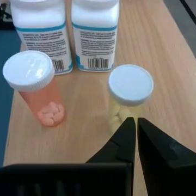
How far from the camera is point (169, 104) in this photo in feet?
0.527

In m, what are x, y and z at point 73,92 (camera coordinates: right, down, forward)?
(-0.022, -0.005, 0.170)

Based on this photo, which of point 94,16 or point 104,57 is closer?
point 94,16

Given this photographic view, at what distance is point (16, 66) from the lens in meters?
0.106

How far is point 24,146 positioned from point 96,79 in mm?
84

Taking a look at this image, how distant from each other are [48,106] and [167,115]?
10.1cm

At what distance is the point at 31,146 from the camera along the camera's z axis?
14.3cm

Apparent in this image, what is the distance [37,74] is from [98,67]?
81 millimetres

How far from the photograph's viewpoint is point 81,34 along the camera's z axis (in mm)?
144

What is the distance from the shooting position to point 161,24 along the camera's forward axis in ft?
0.746

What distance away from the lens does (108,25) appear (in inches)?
5.38

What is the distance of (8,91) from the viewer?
34.8cm

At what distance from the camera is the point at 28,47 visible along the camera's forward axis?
148 millimetres

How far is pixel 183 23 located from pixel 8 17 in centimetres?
190.5

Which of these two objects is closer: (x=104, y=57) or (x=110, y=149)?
(x=110, y=149)

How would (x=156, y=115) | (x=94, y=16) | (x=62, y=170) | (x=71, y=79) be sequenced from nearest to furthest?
(x=62, y=170) → (x=94, y=16) → (x=156, y=115) → (x=71, y=79)

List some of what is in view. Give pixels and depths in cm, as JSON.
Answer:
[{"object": "board", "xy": [195, 109], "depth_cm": 15.7}, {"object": "orange bottle", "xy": [36, 89], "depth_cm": 10.6}, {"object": "yellowish white-capped bottle", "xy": [129, 94], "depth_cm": 9.8}]

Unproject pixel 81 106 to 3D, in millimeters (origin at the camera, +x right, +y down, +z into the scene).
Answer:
(-14, 7, 161)
